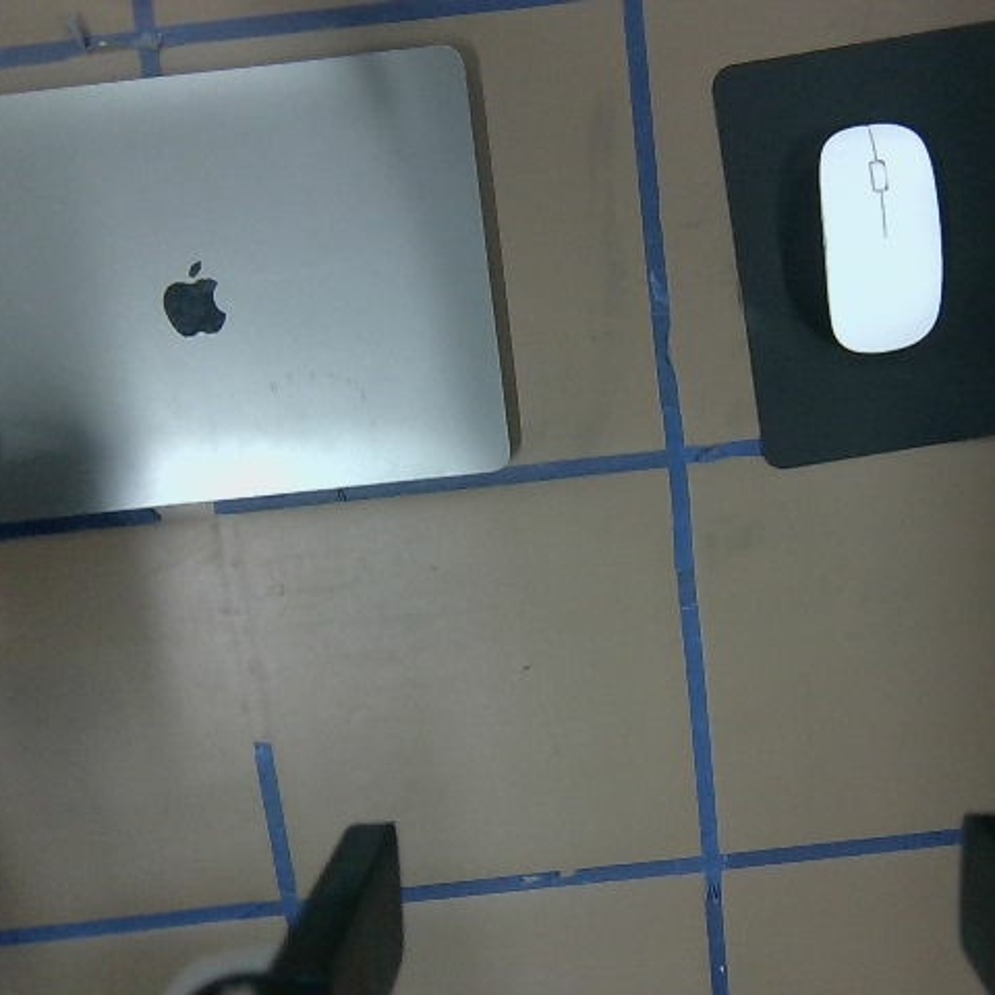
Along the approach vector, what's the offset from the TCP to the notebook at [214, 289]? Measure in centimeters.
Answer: 35.1 cm.
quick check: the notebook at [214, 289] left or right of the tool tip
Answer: Left for the notebook at [214, 289].
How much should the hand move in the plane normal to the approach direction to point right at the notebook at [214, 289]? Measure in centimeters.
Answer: Move the gripper 21.3 cm to the left and 12.7 cm up.
